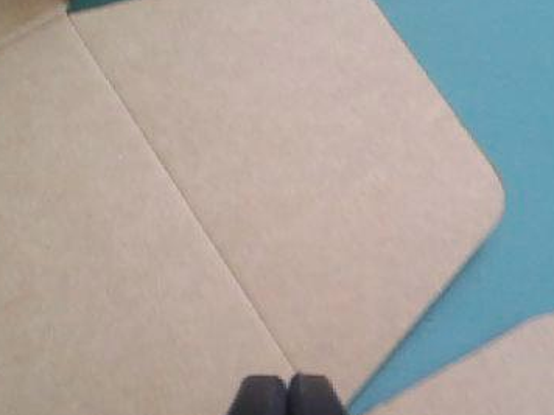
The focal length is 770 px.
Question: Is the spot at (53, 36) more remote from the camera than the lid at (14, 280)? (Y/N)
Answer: Y

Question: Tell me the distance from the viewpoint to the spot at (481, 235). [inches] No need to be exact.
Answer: About 11 inches

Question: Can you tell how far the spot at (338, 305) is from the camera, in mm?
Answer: About 268 millimeters

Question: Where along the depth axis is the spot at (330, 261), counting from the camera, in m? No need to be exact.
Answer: About 0.27 meters

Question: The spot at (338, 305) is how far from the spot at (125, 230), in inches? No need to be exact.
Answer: About 3 inches

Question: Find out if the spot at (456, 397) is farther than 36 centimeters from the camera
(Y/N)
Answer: N

